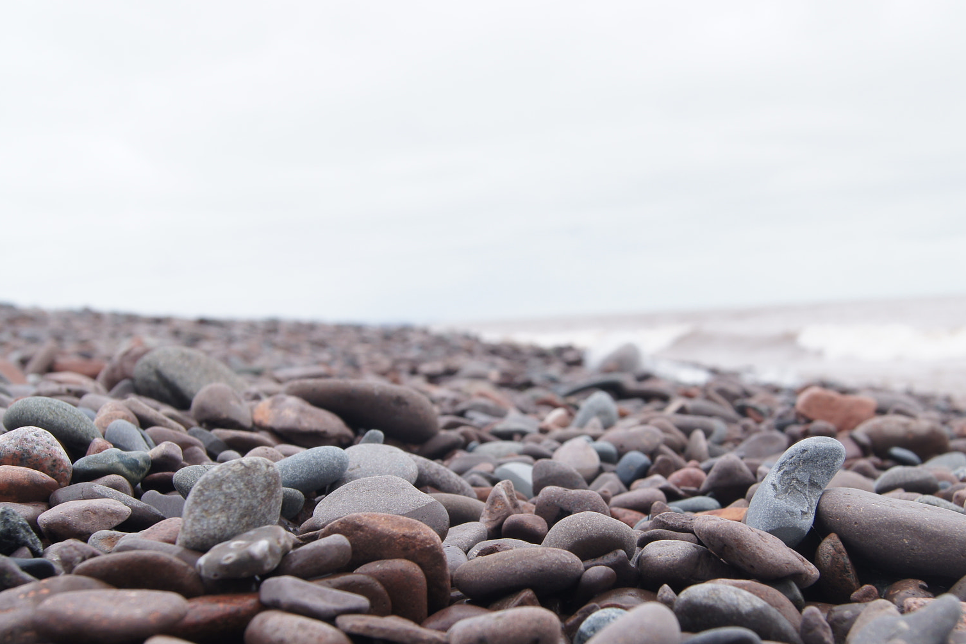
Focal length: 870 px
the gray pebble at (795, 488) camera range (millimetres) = 477
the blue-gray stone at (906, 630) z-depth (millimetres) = 371
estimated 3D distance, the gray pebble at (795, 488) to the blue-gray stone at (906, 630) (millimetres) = 119
